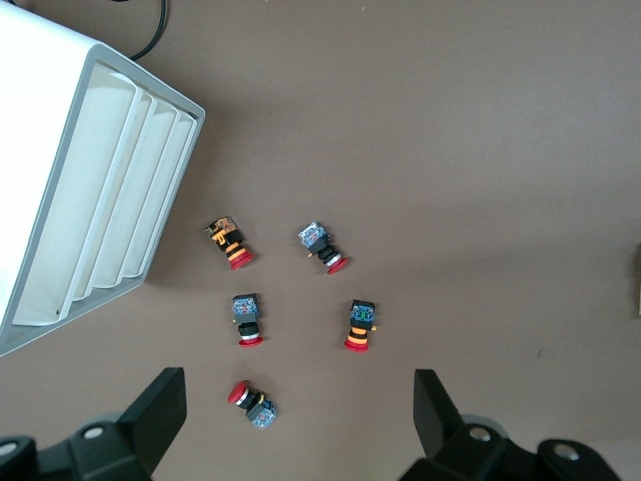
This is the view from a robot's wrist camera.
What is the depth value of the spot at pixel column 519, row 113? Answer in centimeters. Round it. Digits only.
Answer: 58
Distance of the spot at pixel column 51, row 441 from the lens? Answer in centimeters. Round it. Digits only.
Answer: 65
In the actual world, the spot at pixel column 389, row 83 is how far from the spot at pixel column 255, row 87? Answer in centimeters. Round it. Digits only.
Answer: 20
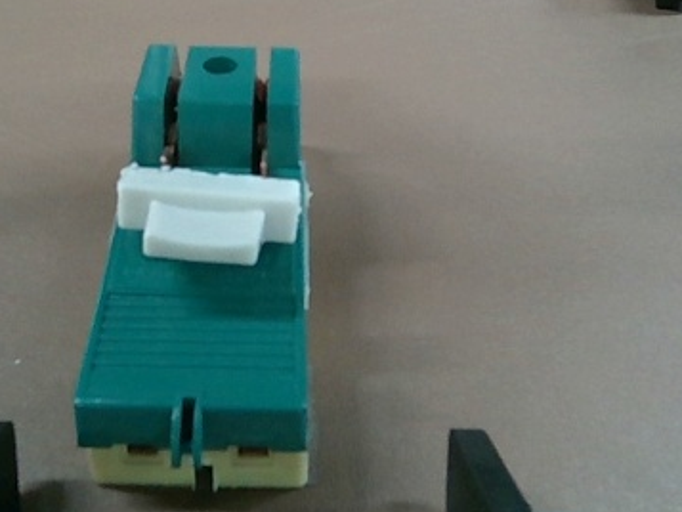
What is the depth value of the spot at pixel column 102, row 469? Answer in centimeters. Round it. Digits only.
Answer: 15
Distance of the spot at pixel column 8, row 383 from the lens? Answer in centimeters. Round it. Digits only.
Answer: 17
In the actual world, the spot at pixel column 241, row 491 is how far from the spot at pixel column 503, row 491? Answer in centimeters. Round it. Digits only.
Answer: 5
